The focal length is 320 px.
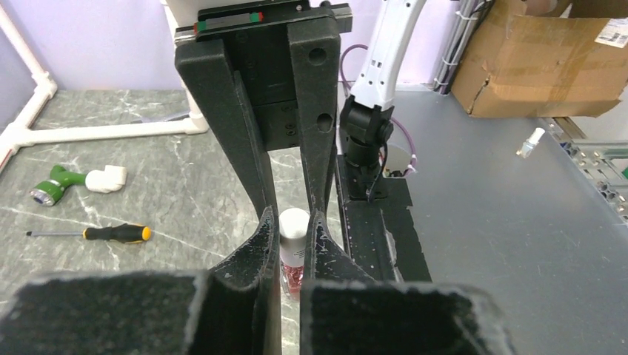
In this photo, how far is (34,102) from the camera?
0.70 metres

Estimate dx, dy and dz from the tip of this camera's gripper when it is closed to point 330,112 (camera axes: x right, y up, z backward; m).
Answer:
(0.014, 0.050, -0.004)

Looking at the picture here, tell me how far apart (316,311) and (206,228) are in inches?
20.95

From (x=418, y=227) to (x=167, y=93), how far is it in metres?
0.66

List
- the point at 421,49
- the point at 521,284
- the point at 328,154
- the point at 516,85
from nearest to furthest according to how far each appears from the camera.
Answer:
the point at 328,154, the point at 521,284, the point at 516,85, the point at 421,49

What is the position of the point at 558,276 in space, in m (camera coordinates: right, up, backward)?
(0.383, -0.152, -0.494)

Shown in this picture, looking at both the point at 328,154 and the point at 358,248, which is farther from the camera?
the point at 358,248

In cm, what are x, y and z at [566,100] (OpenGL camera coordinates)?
(57.5, 18.0, -71.6)

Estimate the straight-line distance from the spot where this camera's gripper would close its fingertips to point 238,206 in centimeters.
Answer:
43.4

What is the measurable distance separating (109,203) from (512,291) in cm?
67.1

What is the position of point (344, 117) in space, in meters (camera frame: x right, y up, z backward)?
(0.053, 0.104, -0.539)

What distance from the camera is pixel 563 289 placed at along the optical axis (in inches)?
18.87

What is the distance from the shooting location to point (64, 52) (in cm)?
72.8

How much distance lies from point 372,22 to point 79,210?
2.301 ft

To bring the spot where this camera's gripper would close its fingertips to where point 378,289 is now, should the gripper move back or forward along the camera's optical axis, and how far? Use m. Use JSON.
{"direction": "back", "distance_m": 0.115}

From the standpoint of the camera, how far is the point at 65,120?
0.70 metres

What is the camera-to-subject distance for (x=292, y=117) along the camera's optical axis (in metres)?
0.19

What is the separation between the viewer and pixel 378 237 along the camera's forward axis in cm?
52.7

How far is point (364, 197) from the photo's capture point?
22.75 inches

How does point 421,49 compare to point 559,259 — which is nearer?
point 559,259

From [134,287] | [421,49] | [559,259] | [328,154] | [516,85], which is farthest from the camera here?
[421,49]

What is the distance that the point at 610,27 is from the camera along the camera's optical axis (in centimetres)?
63.0

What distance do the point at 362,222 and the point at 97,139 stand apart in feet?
1.86

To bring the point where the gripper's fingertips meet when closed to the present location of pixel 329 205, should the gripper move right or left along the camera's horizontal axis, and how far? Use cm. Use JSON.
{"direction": "right", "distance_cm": 3.6}

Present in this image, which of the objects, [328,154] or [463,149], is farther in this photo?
[463,149]

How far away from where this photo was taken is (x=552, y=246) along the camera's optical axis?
0.53 metres

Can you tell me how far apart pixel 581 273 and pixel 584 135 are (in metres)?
0.40
